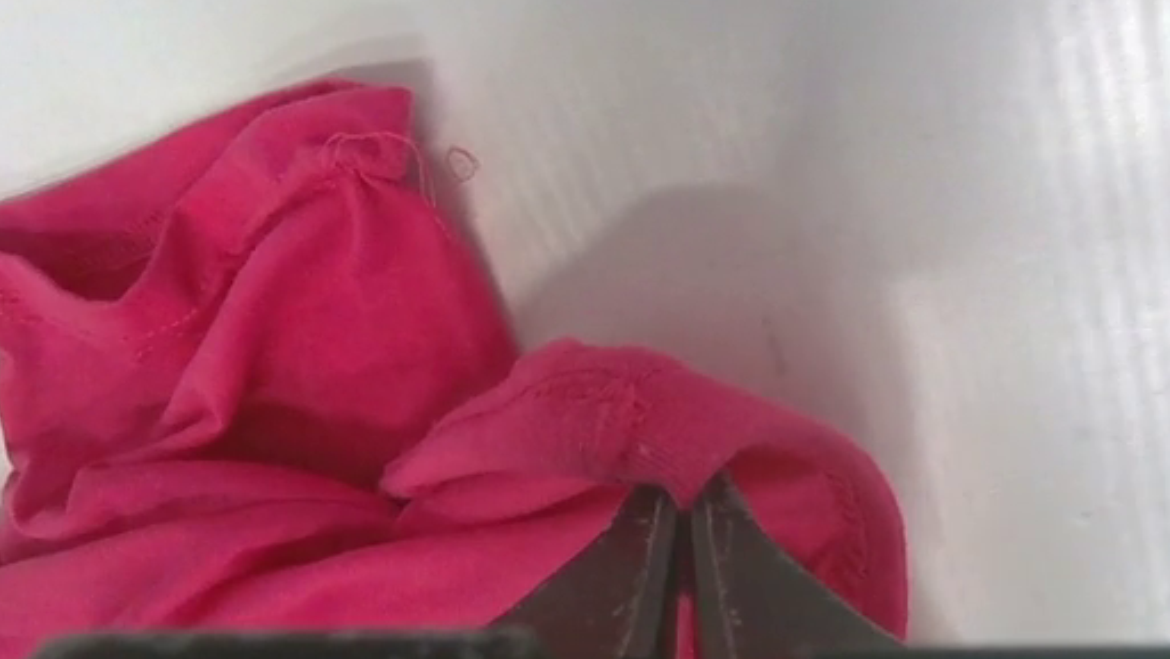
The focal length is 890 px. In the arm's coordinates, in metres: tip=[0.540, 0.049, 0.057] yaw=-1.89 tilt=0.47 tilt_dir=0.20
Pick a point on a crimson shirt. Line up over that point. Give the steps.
Crimson shirt: pixel (256, 338)
Where the gripper would land: (732, 373)
Gap right in the picture ≈ -0.089 m
Gap up in the picture ≈ 0.012 m
Picture right, in the arm's axes = (cos(yaw), sin(yaw)) = (cos(-1.89), sin(-1.89)) = (-0.314, -0.949)
Picture up, in the arm's axes = (-sin(yaw), cos(yaw)) = (0.949, -0.314)
Move = gap right × picture right + gap up × picture up = -0.089 × (-0.314, -0.949) + 0.012 × (0.949, -0.314) = (0.039, 0.081) m
Goal = tip + move = (0.540, 0.049) + (0.039, 0.081) = (0.579, 0.130) m
Distance to move = √(0.039² + 0.081²) = 0.090 m
Lined up to begin with (within 0.02 m)? 0.090 ≥ 0.02, so no
